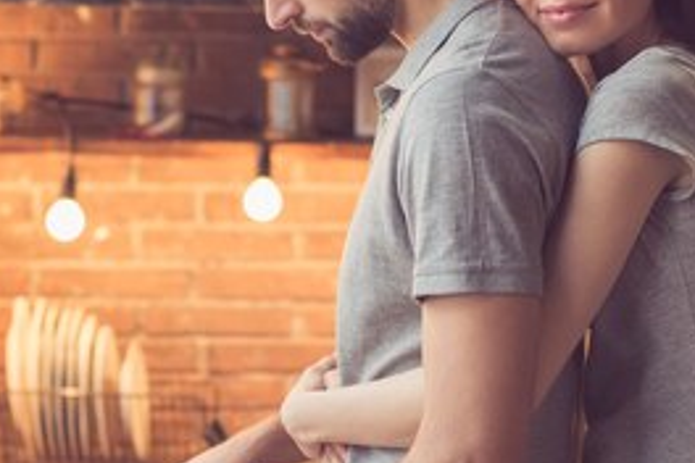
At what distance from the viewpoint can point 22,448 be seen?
3.76 meters

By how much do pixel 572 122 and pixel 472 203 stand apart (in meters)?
0.19

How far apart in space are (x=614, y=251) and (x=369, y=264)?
246 mm

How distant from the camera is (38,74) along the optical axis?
12.6ft

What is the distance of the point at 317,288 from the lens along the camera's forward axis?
386 centimetres

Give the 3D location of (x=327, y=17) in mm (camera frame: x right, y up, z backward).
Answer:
(-20, 215, -2052)

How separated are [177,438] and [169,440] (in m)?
0.02

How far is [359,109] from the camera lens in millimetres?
3603

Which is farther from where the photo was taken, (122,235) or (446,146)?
(122,235)

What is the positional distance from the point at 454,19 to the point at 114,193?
1937 millimetres

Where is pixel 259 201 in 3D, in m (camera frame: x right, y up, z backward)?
(-0.15, 0.05, -3.54)

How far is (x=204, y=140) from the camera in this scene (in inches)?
142

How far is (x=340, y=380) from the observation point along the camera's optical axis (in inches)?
81.8

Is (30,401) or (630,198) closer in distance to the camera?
(630,198)

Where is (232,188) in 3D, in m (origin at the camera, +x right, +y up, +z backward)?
(-0.21, 0.08, -3.84)

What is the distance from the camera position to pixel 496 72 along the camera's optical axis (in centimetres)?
190

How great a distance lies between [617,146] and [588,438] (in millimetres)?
322

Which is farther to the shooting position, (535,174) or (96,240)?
(96,240)

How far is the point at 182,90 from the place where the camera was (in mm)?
3691

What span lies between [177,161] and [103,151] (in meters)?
0.22

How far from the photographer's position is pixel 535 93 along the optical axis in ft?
6.31
